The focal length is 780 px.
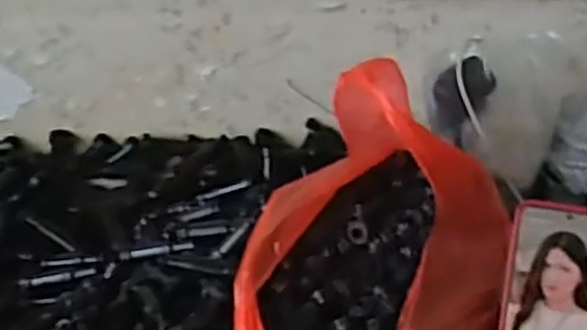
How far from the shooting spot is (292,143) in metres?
0.898

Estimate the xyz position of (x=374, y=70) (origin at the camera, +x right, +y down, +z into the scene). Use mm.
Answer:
(64, -74, 613)

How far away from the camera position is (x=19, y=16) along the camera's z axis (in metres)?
0.808

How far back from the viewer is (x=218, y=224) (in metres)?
0.731

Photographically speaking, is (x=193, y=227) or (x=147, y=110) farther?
(x=147, y=110)

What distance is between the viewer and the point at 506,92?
2.657 ft

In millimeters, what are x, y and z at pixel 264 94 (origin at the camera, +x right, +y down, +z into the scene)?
(-31, -78, 872)

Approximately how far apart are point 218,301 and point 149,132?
0.314 metres

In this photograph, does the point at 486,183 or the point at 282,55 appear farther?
the point at 282,55

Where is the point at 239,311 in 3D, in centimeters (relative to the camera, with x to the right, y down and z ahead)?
(-3.9, 10.9, 58.0)

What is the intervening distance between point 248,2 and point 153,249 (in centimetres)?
27.9

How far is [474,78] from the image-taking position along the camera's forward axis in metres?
0.738

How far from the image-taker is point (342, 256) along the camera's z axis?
0.620 m

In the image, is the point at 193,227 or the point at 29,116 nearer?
the point at 193,227

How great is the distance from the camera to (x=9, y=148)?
857mm

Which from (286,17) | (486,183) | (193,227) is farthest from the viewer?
(286,17)

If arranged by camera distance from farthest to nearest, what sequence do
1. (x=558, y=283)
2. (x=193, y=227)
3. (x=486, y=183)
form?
(x=193, y=227) → (x=486, y=183) → (x=558, y=283)

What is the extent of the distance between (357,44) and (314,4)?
2.50 inches

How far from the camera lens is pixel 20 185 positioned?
82.6 centimetres

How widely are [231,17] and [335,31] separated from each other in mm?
111

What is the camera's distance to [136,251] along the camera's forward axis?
2.347ft

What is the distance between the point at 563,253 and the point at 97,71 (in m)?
0.524

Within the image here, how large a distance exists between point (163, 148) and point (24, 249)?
0.186m
